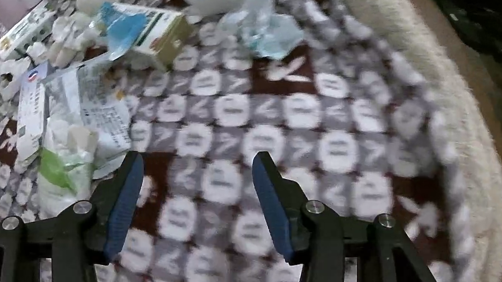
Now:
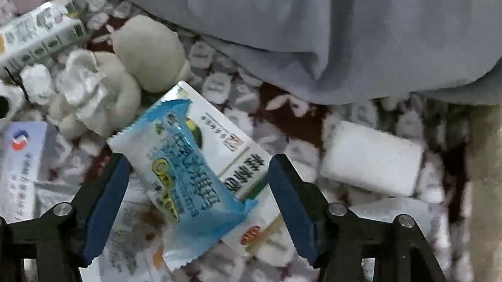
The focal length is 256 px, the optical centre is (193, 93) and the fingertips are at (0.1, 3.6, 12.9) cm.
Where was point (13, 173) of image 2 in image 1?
[30, 93]
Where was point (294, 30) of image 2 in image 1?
out of view
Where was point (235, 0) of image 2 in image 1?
out of view
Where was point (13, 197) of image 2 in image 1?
[31, 103]
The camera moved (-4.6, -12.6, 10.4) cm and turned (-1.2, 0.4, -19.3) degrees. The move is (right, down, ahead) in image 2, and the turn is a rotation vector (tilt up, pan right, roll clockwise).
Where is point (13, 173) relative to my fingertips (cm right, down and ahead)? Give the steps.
In image 1: (30, 93)
Lens distortion: too large to triangulate
Depth ≈ 14.6 cm
Right of the camera ≈ -13.2 cm
Down from the camera ≈ 5.9 cm
From the fingertips = (right, down, depth) − fingertips = (-13.2, 5.9, 14.6) − (0.1, 3.6, 12.9) = (-13.3, 2.3, 1.7) cm
Between the fingers? no
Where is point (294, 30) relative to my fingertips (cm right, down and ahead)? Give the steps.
In image 1: out of view, so can't triangulate
Depth ≈ 15.4 cm
Right of the camera ≈ 6.5 cm
Down from the camera ≈ -4.1 cm
From the fingertips = (right, down, depth) − fingertips = (6.5, -4.1, 15.4) − (0.1, 3.6, 12.9) = (6.4, -7.7, 2.5) cm
Between the fingers? no
